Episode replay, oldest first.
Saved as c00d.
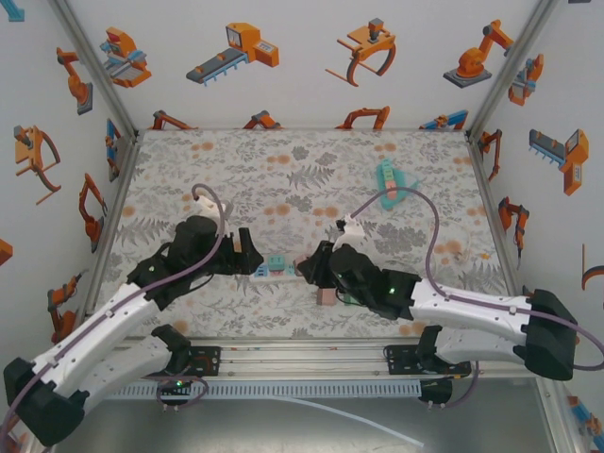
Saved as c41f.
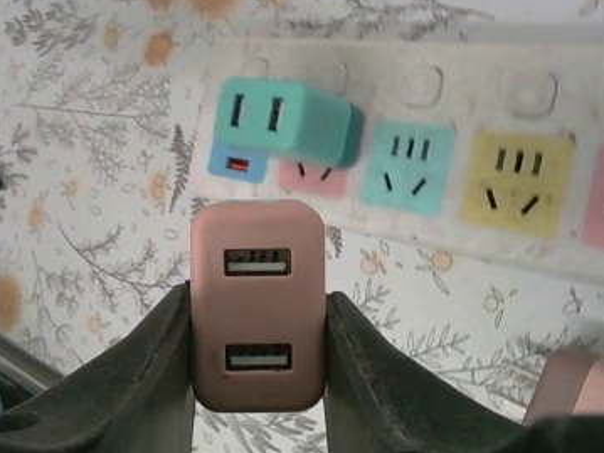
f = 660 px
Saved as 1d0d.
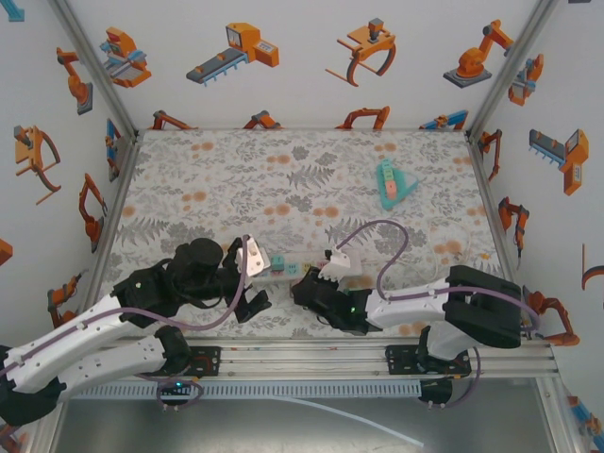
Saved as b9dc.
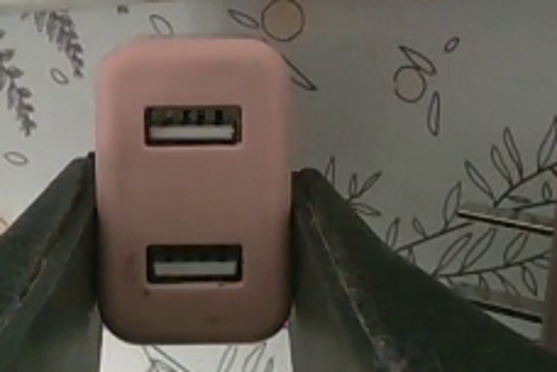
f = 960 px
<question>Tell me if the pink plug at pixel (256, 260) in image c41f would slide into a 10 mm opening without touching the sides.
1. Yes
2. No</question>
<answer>2</answer>
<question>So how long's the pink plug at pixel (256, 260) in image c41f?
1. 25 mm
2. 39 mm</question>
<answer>2</answer>
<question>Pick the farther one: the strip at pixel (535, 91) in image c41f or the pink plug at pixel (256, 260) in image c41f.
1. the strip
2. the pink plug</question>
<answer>1</answer>
